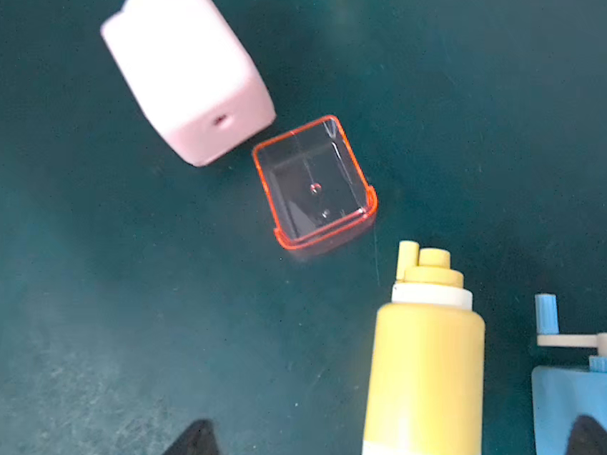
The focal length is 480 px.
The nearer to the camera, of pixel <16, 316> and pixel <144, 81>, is pixel <144, 81>.
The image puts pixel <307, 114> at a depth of 30.3 centimetres.
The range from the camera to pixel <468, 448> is 18.4 centimetres.
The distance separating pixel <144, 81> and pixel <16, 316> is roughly 14.7 centimetres.
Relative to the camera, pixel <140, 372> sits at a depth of 28.3 centimetres.
